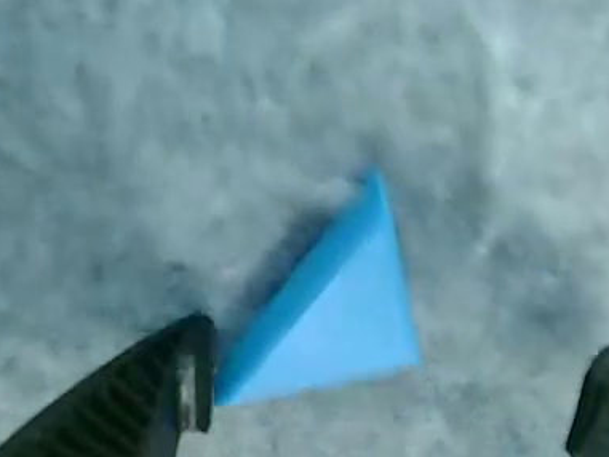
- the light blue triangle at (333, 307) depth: 0.112 m.
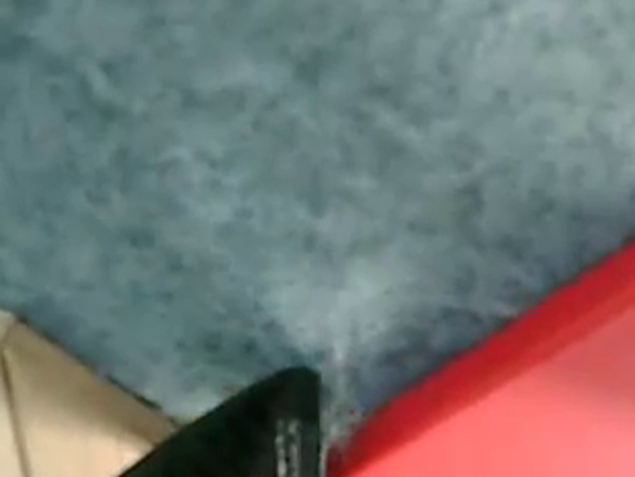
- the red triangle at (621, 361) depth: 0.105 m.
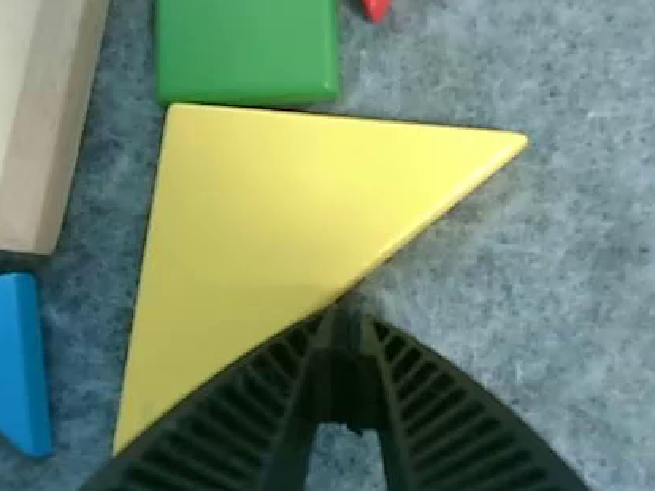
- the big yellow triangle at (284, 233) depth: 0.131 m.
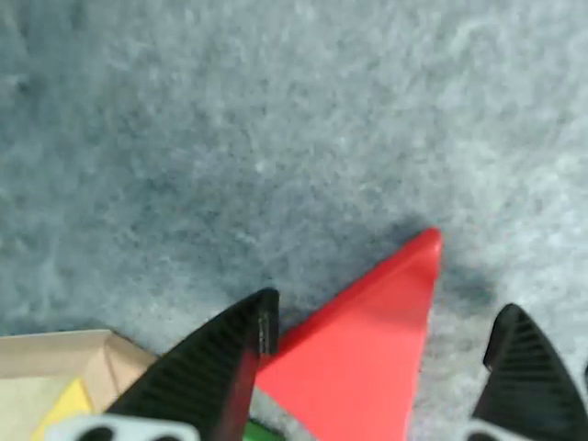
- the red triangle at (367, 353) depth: 0.120 m.
